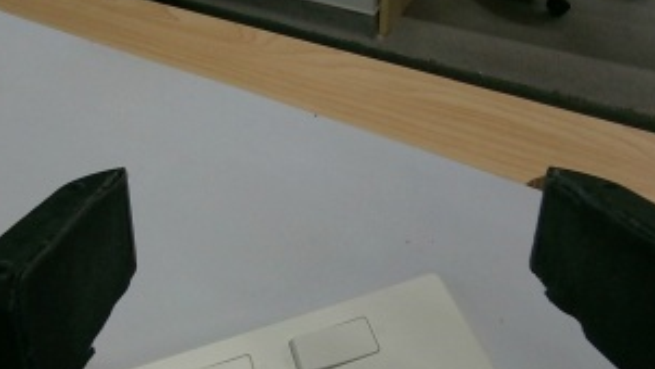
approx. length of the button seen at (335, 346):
3 cm
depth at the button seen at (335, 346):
16 cm
